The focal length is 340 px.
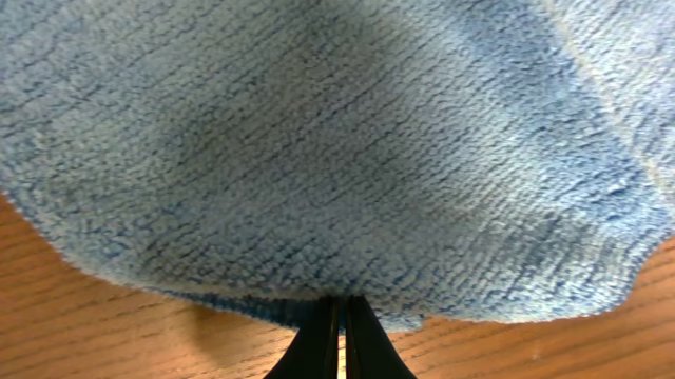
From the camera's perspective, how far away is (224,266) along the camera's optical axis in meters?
0.091

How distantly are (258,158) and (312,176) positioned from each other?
16mm

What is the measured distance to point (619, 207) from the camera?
110 millimetres

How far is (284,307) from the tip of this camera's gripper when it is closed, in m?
0.016

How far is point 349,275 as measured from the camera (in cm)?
9.4

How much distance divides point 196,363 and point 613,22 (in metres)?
0.178

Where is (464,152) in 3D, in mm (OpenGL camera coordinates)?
(39, 12, -108)

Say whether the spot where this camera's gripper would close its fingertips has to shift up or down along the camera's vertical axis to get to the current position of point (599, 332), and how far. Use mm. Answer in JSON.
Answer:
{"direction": "down", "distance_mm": 19}

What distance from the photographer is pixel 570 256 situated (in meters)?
0.104

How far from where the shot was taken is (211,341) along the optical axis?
0.351ft

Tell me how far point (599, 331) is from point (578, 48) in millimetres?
103

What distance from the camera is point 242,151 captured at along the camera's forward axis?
0.325ft

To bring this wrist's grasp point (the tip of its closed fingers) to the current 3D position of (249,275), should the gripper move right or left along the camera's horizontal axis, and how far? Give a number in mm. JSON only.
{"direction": "left", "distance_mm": 23}

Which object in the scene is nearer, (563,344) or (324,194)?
(324,194)

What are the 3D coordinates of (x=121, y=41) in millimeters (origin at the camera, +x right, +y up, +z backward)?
(-62, 42, -96)

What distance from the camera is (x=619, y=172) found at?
0.359ft

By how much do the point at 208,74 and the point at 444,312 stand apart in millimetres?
96

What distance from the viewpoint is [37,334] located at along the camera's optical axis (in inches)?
3.92

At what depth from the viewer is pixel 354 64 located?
0.104 metres

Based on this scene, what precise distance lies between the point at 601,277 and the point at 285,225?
96mm

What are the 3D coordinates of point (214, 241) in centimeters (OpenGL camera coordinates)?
(-3.4, -1.4, -9.3)

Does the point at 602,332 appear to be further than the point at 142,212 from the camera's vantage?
Yes

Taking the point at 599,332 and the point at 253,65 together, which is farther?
the point at 599,332

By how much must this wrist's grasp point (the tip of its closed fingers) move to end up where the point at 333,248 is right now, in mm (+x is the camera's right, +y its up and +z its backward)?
(-1, 17, -1)

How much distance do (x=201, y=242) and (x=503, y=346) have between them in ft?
0.356
